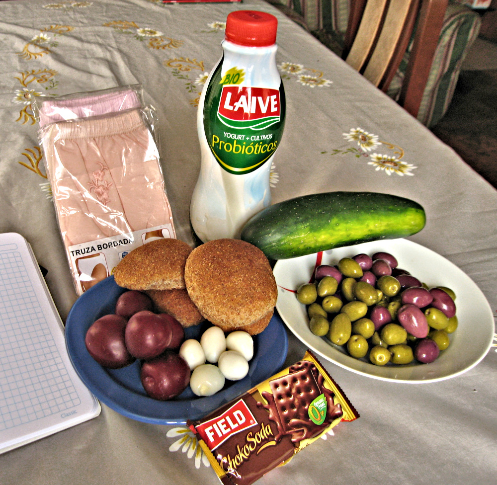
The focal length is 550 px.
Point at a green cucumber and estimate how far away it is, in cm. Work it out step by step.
Location: (332, 223)
Endpoints: (241, 235), (423, 211)
Span in pixels = √((423 − 241)² + (235 − 211)²) = 184 px
Real span ≈ 18.8 cm
Depth = focal length × real span / span in pixels = 550 × 18.8 / 184 = 56.2 cm
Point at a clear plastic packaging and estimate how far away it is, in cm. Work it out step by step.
Location: (105, 187)
Endpoints: (101, 91), (108, 275)
Span in pixels = √((108 − 101)² + (275 − 91)²) = 184 px
Real span ≈ 19.3 cm
Depth = focal length × real span / span in pixels = 550 × 19.3 / 184 = 57.7 cm
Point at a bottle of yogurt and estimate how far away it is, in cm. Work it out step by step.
Location: (237, 127)
Endpoints: (221, 237), (257, 12)
Span in pixels = √((257 − 221)² + (237 − 12)²) = 228 px
Real span ≈ 21.7 cm
Depth = focal length × real span / span in pixels = 550 × 21.7 / 228 = 52.3 cm
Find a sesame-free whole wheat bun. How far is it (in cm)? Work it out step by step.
Location: (232, 284)
Endpoints: (197, 247), (267, 324)
Span in pixels = √((267 − 197)² + (324 − 247)²) = 104 px
Real span ≈ 9.1 cm
Depth = focal length × real span / span in pixels = 550 × 9.1 / 104 = 48.1 cm
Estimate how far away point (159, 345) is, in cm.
45.6
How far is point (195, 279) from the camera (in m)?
0.48
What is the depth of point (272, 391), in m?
0.45
